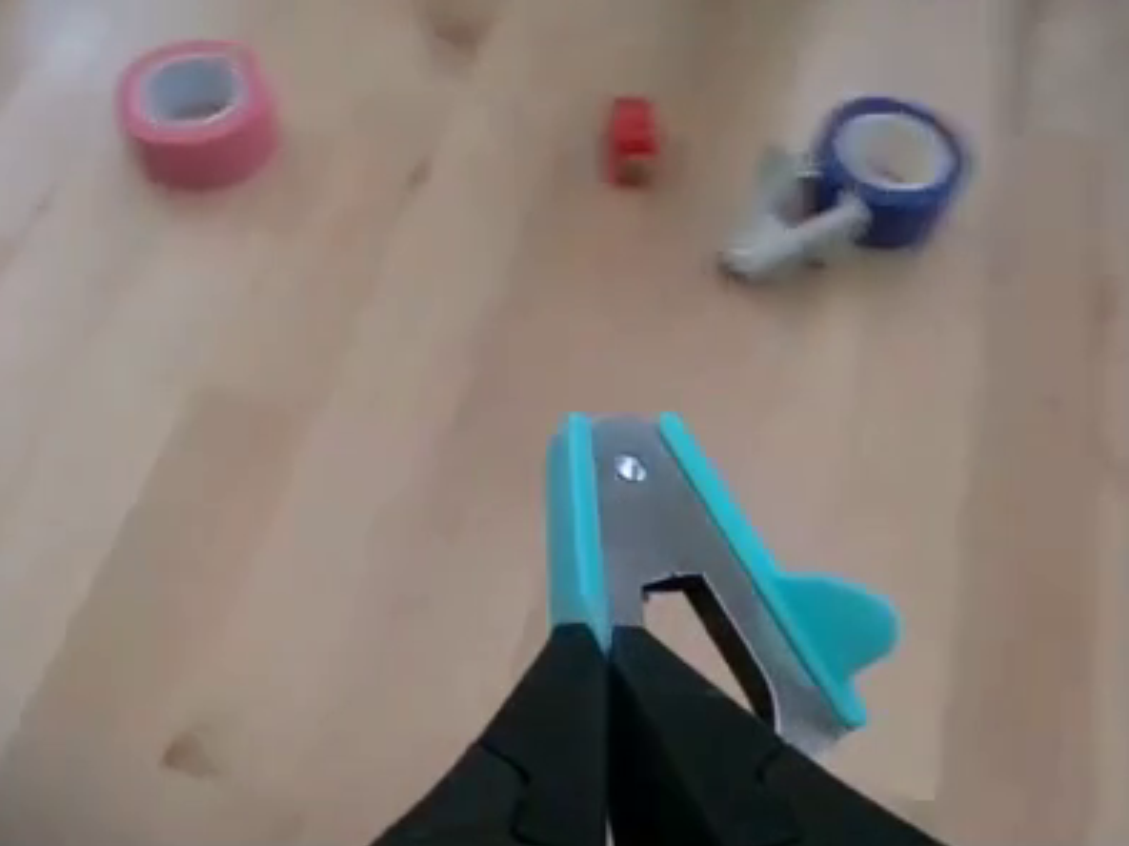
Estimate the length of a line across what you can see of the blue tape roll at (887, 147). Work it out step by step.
Physical size ≈ 5.8 cm
Edges: (823, 131), (946, 210)
Size in pixels = √((946 − 823)² + (210 − 131)²) = 146 px
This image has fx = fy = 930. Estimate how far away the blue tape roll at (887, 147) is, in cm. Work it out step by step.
Depth = focal length × physical size / size in pixels = 930 × 5.8 / 146 = 36.9 cm
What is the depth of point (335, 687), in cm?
29.4
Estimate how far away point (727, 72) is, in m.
0.43
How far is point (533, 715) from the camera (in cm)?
8.0
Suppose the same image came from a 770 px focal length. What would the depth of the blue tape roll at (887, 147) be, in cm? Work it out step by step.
Depth = focal length × physical size / size in pixels = 770 × 5.8 / 146 = 30.6 cm
